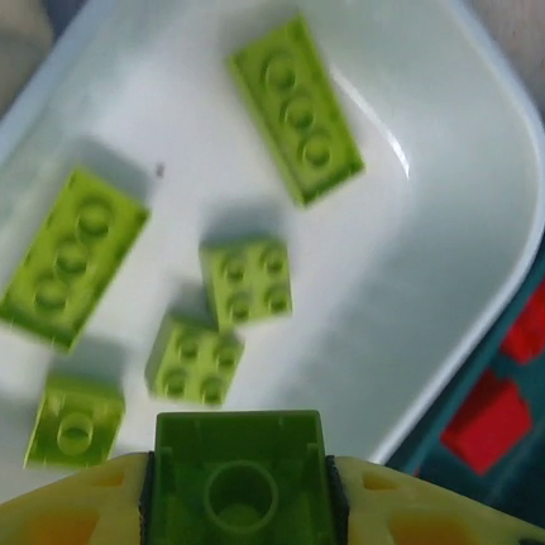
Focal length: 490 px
Edge to edge, the lime green brick at [92, 226] spans 30 mm.
